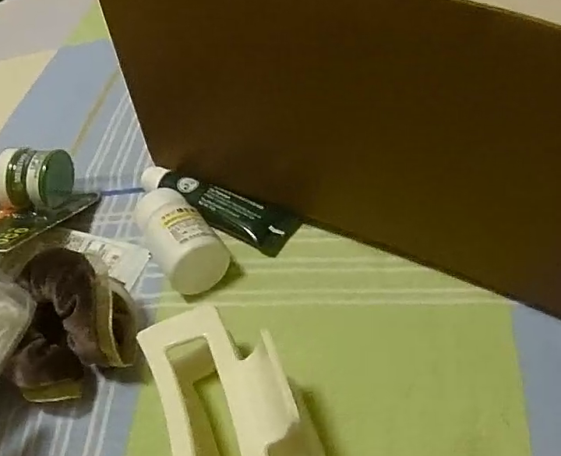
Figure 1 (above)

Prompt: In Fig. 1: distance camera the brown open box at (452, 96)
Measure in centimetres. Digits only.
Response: 17.4

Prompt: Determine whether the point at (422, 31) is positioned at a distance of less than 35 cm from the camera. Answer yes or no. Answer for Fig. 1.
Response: yes

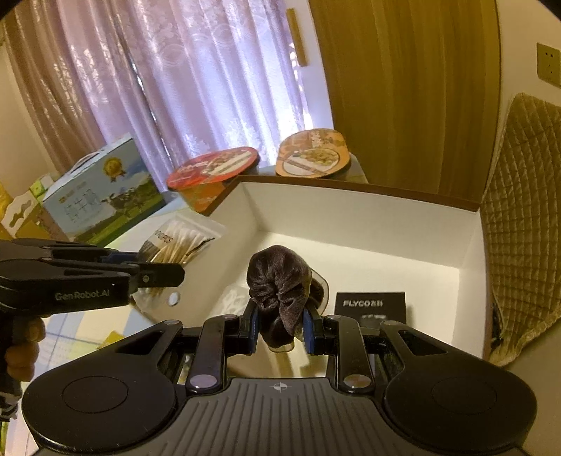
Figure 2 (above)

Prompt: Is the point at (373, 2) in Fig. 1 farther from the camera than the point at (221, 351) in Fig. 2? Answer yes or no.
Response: yes

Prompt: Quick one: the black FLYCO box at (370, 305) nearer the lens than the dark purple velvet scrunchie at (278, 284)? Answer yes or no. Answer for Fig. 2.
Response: no

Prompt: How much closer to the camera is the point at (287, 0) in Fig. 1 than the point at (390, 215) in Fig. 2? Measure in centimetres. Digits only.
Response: 12.3

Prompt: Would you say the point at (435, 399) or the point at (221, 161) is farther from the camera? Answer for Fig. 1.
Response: point at (221, 161)

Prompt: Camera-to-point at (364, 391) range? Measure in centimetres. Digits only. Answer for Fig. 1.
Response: 20.2

